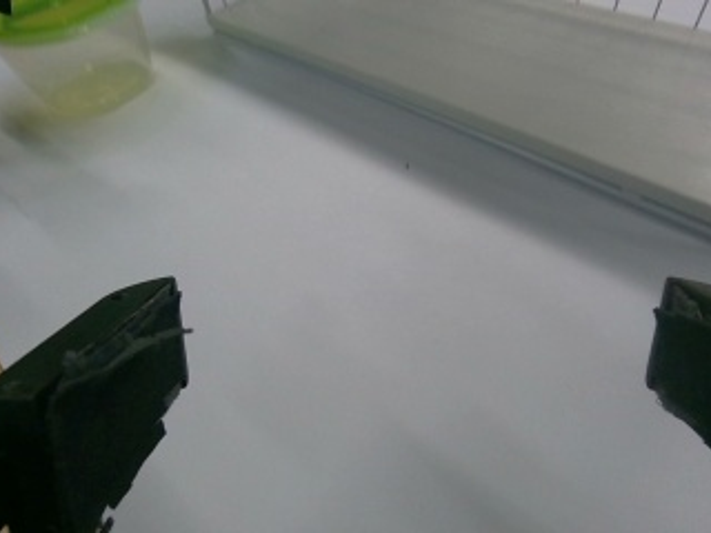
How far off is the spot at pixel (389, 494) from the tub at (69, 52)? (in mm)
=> 300 mm
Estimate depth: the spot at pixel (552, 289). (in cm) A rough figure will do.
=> 20 cm
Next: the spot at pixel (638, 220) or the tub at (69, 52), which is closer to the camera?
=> the spot at pixel (638, 220)
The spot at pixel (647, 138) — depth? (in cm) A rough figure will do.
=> 23 cm
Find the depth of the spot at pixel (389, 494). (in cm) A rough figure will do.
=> 16 cm
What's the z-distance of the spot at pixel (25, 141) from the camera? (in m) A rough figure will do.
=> 0.32 m
